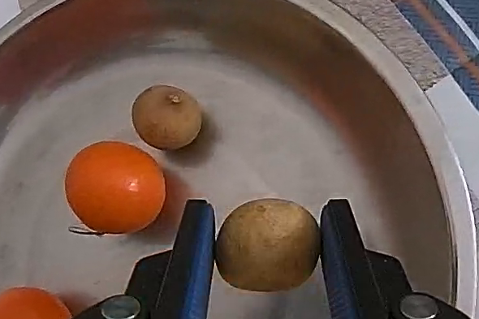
Should a planner that only sees the left half of the picture be able to grasp the orange at pixel x=112, y=179?
Yes
If this image were a map with north pointing down, which of the orange at pixel x=112, y=179 or the small brown fruit at pixel x=166, y=113 would lie further north?
The orange
Measured horizontally, which side edge of the photo is a longer distance from the small brown fruit at pixel x=166, y=113: left or right?
Right
